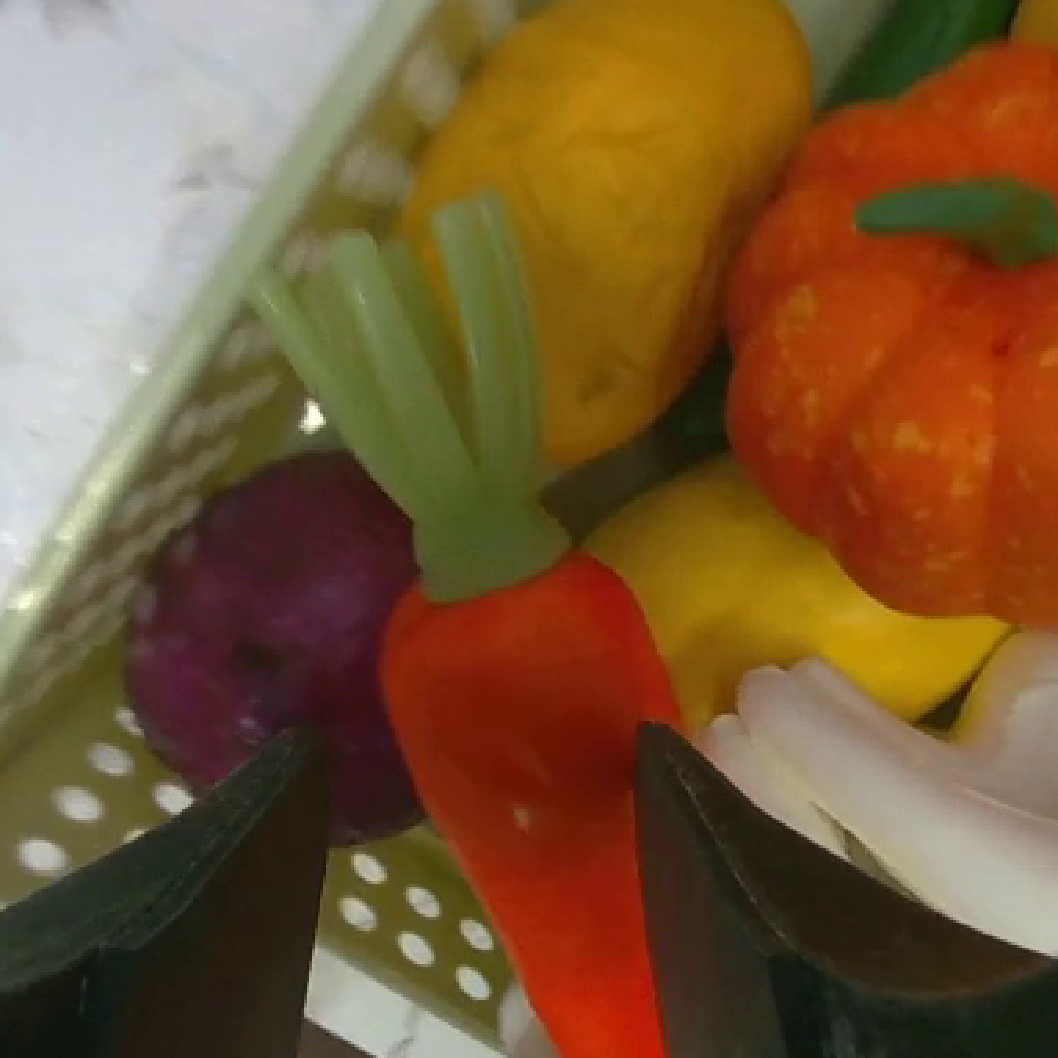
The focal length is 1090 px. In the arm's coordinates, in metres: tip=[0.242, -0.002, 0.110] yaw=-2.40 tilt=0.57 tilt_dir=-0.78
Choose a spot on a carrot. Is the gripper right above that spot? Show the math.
Carrot: at (556, 907)
Going straight down, the gripper lands at: (476, 751)
Error right in the picture ≈ 0.012 m
Error up in the picture ≈ -0.023 m
Picture right, in the arm's axes = (cos(yaw), sin(yaw)) = (cos(-2.40), sin(-2.40)) = (-0.737, -0.675)
Picture up, in the arm's axes = (-sin(yaw), cos(yaw)) = (0.675, -0.737)
Move = error right · picture right + error up · picture up = 0.012 · (-0.737, -0.675) + (-0.023) · (0.675, -0.737) = (-0.024, 0.009) m
Target = tip + move = (0.242, -0.002) + (-0.024, 0.009) = (0.218, 0.007) m
Length of the move = √((-0.024)² + 0.009²) = 0.026 m
Lined up (within 0.02 m)? 0.026 ≥ 0.02, so no
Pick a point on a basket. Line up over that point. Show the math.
Basket: at (100, 562)
Going straight down, the gripper lands at: (476, 751)
Error right in the picture ≈ -0.060 m
Error up in the picture ≈ 0.020 m
Picture right, in the arm's axes = (cos(yaw), sin(yaw)) = (cos(-2.40), sin(-2.40)) = (-0.737, -0.675)
Picture up, in the arm's axes = (-sin(yaw), cos(yaw)) = (0.675, -0.737)
Move = error right · picture right + error up · picture up = -0.060 · (-0.737, -0.675) + 0.020 · (0.675, -0.737) = (0.058, 0.026) m
Target = tip + move = (0.242, -0.002) + (0.058, 0.026) = (0.300, 0.024) m
Length of the move = √(0.058² + 0.026²) = 0.064 m
Lined up before the move (within 0.02 m)? 0.064 ≥ 0.02, so no
